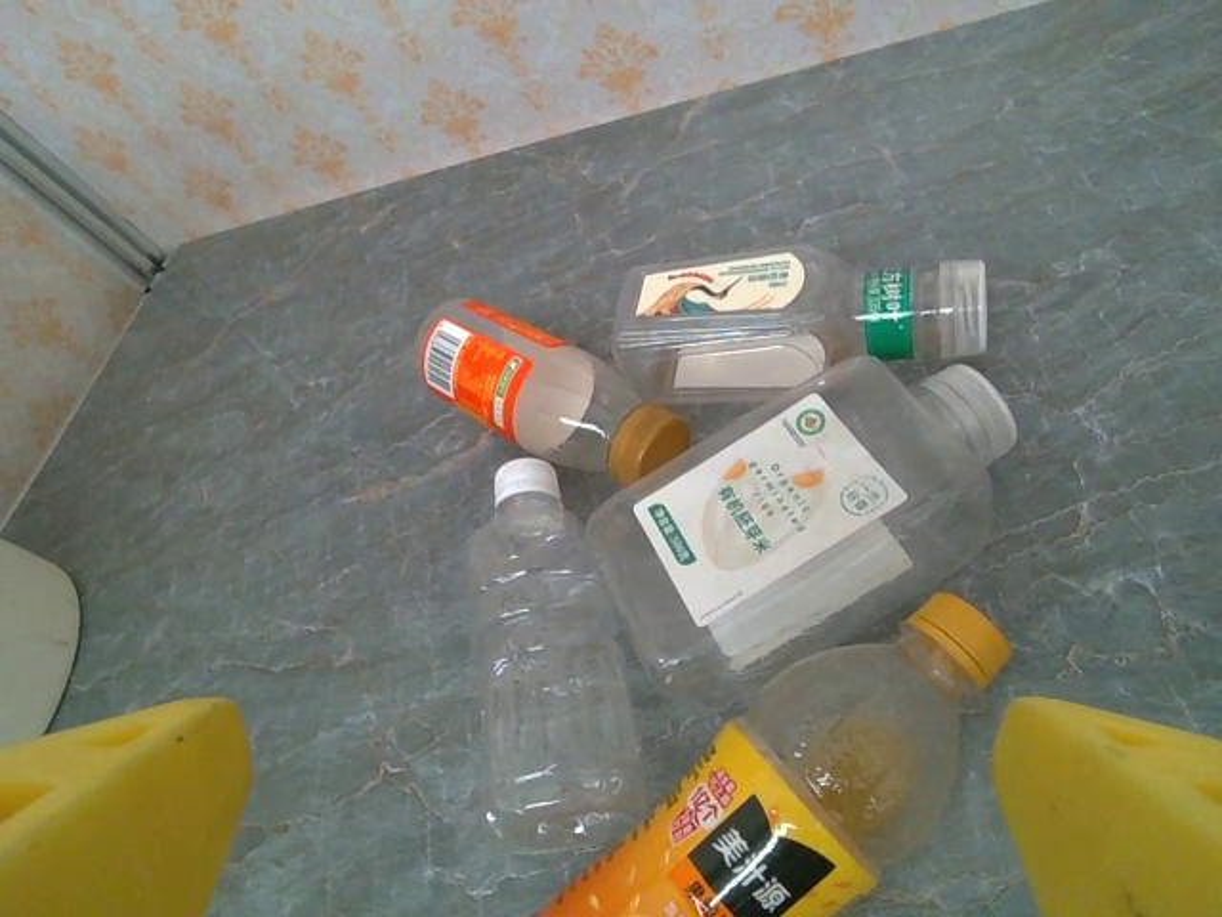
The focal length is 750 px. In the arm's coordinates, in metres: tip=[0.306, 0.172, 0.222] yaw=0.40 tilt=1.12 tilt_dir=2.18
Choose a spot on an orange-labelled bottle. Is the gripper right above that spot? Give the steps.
Orange-labelled bottle: pixel (802, 803)
Going straight down, the gripper lands at: (842, 871)
Offset right in the picture: about -0.007 m
Offset up in the picture: about 0.017 m
Picture right, in the arm's axes = (cos(yaw), sin(yaw)) = (cos(0.40), sin(0.40)) = (0.921, 0.389)
Picture up, in the arm's axes = (-sin(yaw), cos(yaw)) = (-0.389, 0.921)
Move = offset right * picture right + offset up * picture up = -0.007 * (0.921, 0.389) + 0.017 * (-0.389, 0.921) = (-0.013, 0.013) m
Target = tip + move = (0.306, 0.172) + (-0.013, 0.013) = (0.293, 0.185) m
Distance to move = sqrt((-0.013)^2 + 0.013^2) = 0.018 m
Lined up (within 0.02 m)? 0.018 < 0.02, so yes
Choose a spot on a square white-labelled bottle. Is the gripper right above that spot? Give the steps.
Square white-labelled bottle: pixel (793, 516)
Going straight down, the gripper lands at: (842, 871)
Offset right in the picture: about 0.002 m
Offset up in the picture: about 0.114 m
Picture right, in the arm's axes = (cos(yaw), sin(yaw)) = (cos(0.40), sin(0.40)) = (0.921, 0.389)
Picture up, in the arm's axes = (-sin(yaw), cos(yaw)) = (-0.389, 0.921)
Move = offset right * picture right + offset up * picture up = 0.002 * (0.921, 0.389) + 0.114 * (-0.389, 0.921) = (-0.043, 0.106) m
Target = tip + move = (0.306, 0.172) + (-0.043, 0.106) = (0.263, 0.278) m
Distance to move = sqrt((-0.043)^2 + 0.106^2) = 0.114 m
Lined up (within 0.02 m)? 0.114 >= 0.02, so no
